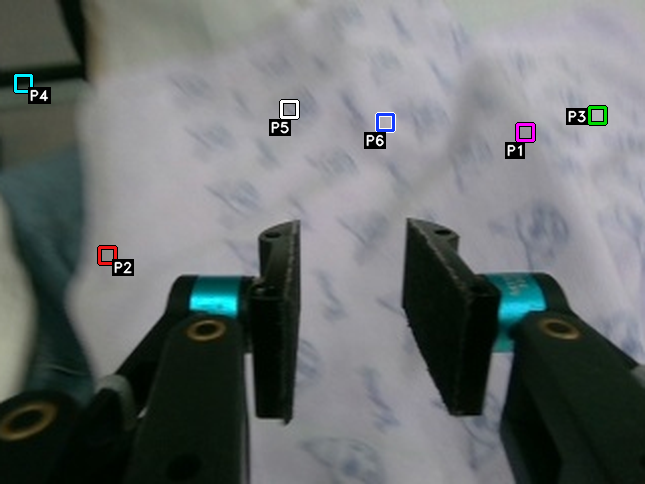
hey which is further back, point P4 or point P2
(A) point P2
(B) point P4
(B)

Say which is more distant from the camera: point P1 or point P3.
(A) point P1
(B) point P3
(B)

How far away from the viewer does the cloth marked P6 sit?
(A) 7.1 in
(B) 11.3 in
(B)

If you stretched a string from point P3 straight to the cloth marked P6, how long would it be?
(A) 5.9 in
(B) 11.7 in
(A)

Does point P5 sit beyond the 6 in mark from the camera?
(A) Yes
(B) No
(A)

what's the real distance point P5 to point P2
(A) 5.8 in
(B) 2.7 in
(A)

